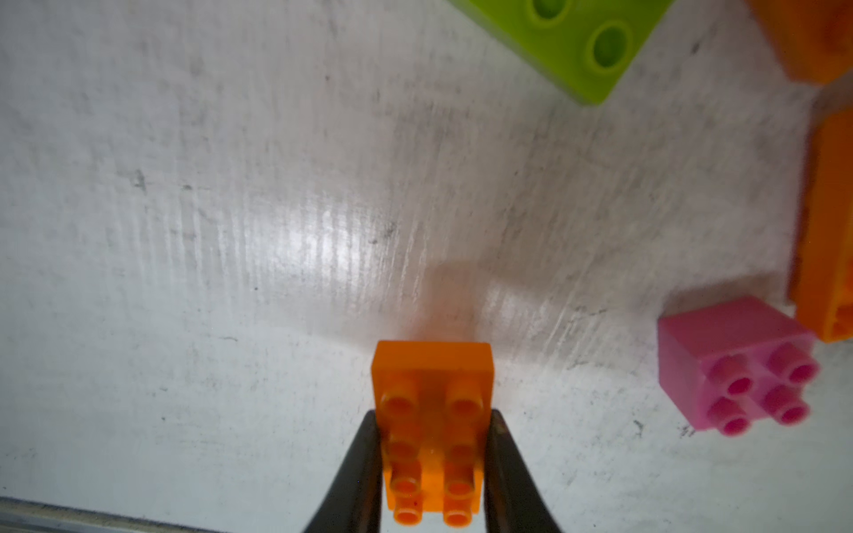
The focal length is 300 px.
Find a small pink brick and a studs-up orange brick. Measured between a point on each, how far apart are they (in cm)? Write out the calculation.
Small pink brick: at (735, 363), depth ≈ 9.1 cm
Studs-up orange brick: at (433, 380), depth ≈ 7.8 cm
Difference in the image plane ≈ 9.2 cm
Depth difference = 9.1 - 7.8 = 1.3 cm
Total distance = sqrt(difference in the image plane^2 + depth difference^2) = sqrt(9.2^2 + 1.3^2) = 9.3 cm
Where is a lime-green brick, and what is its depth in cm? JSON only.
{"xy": [582, 39], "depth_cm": 6.8}
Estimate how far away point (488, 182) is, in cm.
9.2
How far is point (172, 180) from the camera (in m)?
0.091
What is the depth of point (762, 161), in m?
0.090
